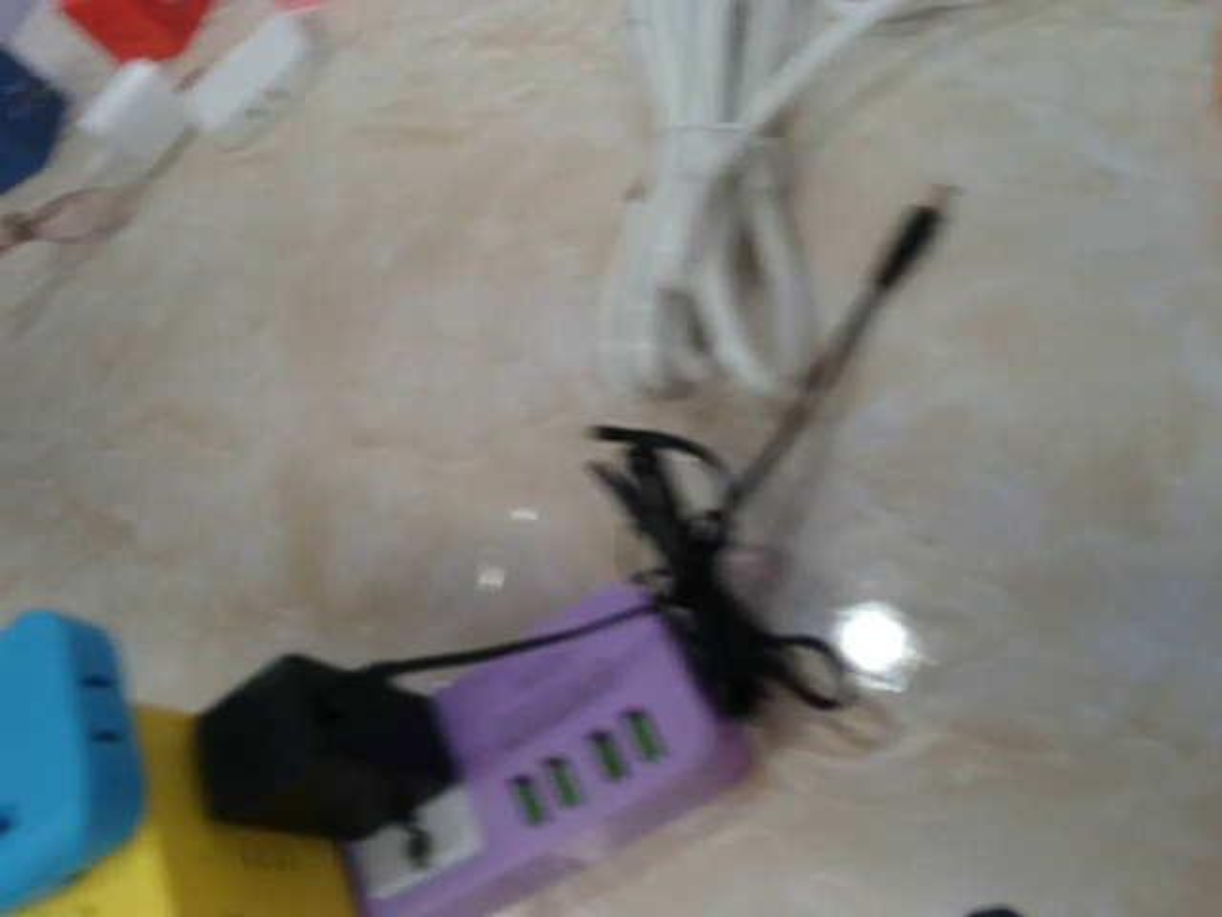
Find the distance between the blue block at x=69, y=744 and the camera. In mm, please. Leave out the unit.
174
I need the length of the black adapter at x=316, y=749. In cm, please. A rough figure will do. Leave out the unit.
6
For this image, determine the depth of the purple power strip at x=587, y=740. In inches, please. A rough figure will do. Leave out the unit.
8
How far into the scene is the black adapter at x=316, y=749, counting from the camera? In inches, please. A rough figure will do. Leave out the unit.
7
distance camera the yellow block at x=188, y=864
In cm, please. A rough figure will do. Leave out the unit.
18
